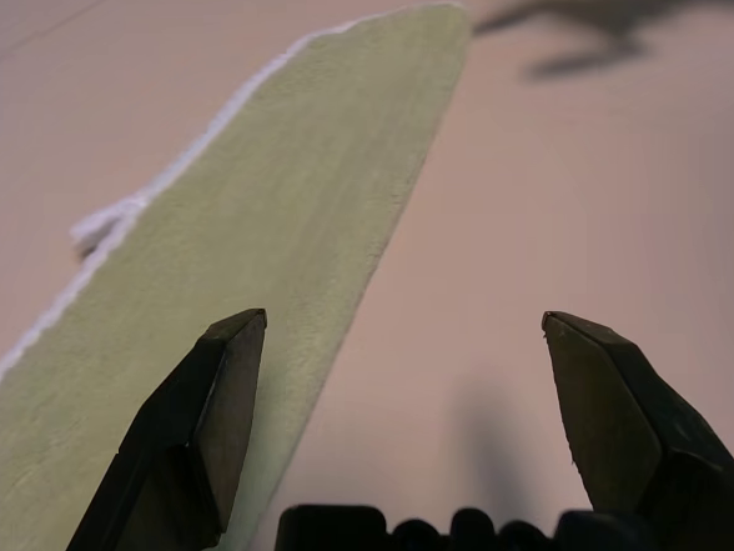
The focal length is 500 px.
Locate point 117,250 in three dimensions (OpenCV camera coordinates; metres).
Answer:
(-0.110, -0.011, 0.214)

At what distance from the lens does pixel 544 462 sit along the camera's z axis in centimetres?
15.8

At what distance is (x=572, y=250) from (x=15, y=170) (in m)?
0.30

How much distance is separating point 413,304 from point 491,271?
0.122 ft

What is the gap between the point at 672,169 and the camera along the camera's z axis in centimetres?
24.2

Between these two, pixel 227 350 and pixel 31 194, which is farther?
pixel 31 194

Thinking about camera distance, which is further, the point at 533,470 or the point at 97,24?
the point at 97,24

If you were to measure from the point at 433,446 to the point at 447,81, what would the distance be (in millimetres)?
230

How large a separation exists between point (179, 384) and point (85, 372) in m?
0.11

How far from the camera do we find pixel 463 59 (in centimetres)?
32.5

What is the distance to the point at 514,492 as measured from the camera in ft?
0.50

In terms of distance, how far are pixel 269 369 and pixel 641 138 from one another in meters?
0.22

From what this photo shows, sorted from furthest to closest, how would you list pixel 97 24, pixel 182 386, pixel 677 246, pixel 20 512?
pixel 97 24, pixel 677 246, pixel 20 512, pixel 182 386

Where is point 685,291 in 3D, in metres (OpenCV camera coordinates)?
(0.126, 0.007, 0.196)

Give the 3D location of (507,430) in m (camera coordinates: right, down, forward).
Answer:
(0.047, 0.052, 0.165)

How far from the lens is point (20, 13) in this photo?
43.8 centimetres

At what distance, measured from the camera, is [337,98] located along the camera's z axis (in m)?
0.30

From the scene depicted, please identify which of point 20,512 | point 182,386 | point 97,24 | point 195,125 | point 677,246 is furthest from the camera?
point 97,24

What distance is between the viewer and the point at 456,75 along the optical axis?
311 mm

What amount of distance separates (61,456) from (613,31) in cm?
39.2

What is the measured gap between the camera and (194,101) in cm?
31.2

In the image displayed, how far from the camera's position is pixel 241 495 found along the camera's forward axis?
0.15 meters
